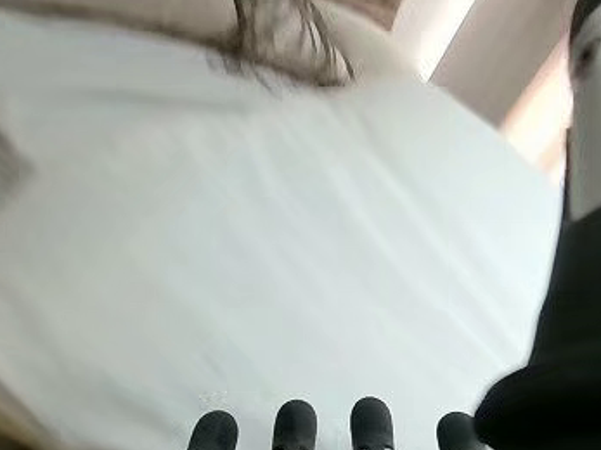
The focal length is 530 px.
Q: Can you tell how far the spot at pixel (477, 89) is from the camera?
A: 271.9 centimetres
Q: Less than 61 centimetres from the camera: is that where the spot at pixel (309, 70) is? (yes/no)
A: no
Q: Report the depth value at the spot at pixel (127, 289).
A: 36.8 centimetres
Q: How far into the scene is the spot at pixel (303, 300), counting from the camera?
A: 40.4 centimetres
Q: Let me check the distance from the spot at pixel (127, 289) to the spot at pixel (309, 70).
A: 103.5 centimetres
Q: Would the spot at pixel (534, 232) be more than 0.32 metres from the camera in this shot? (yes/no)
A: yes
